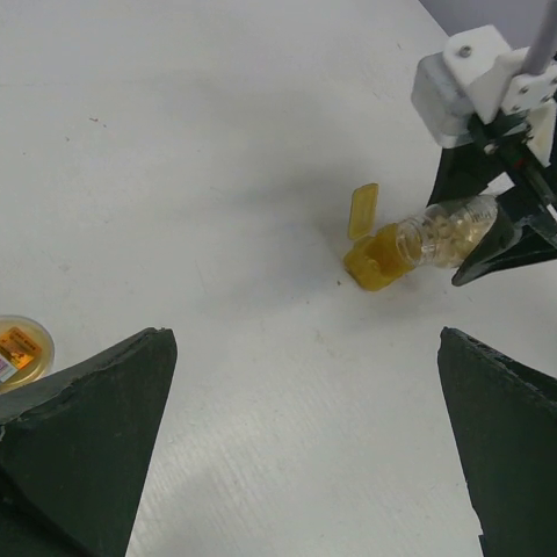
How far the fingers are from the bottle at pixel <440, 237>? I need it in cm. About 20.5 centimetres from the bottle at pixel <440, 237>.
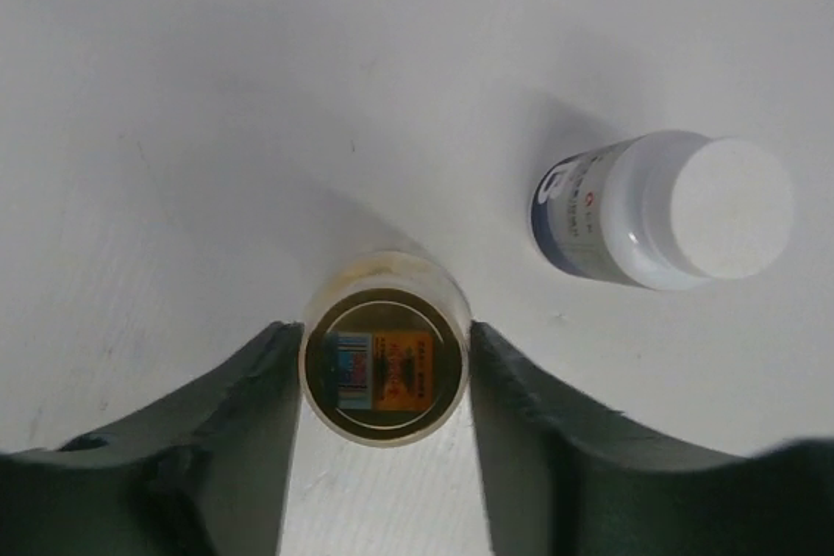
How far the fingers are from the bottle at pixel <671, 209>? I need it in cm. About 8.2 centimetres from the bottle at pixel <671, 209>.
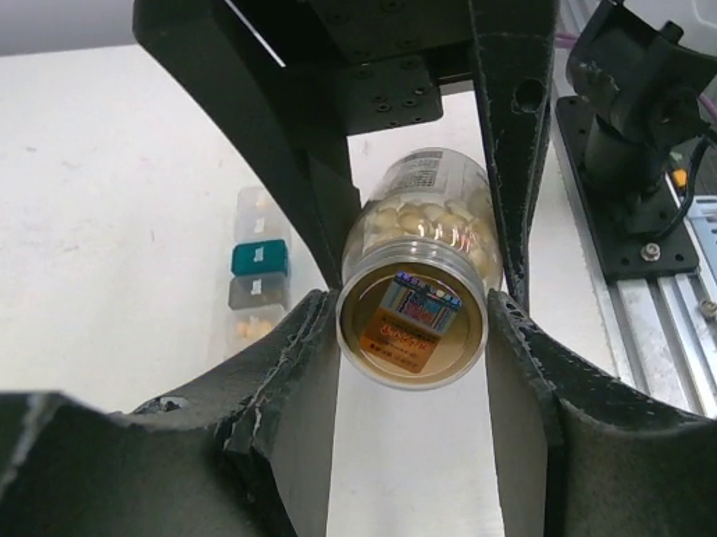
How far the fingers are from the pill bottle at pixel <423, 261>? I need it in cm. About 2.0 centimetres from the pill bottle at pixel <423, 261>.
